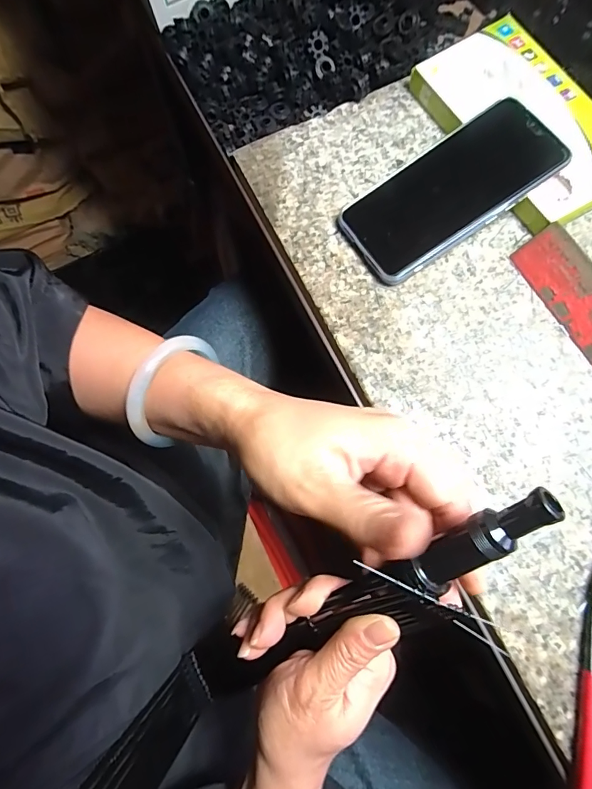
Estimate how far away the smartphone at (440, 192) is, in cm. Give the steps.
Edges: (361, 258), (545, 126)
Physical size across the view ≈ 17.0 cm
Apparent size = √((545 − 361)² + (258 − 126)²) = 226 px
Focal length ≈ 420 px
Depth = focal length × physical size ÷ apparent size = 420 × 17.0 ÷ 226 = 31.6 cm
